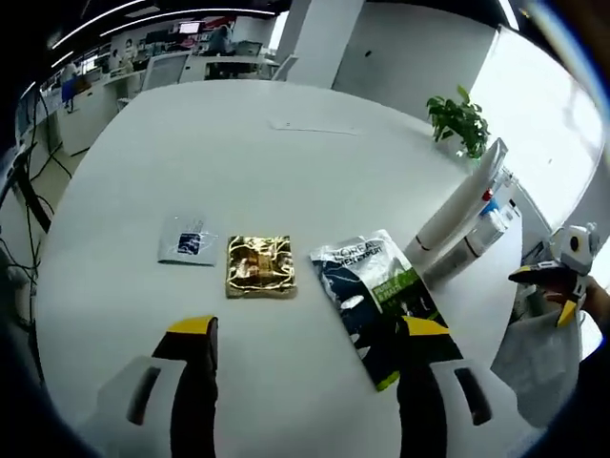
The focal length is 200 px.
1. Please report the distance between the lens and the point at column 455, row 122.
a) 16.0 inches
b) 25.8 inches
b
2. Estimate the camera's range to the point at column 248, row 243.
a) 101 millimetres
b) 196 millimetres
b
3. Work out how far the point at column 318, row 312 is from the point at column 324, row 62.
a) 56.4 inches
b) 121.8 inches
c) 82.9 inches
b
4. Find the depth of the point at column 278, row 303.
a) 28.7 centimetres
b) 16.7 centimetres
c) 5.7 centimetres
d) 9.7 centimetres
b
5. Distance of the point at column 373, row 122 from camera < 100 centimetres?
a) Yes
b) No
a
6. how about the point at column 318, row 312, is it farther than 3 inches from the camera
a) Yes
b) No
a
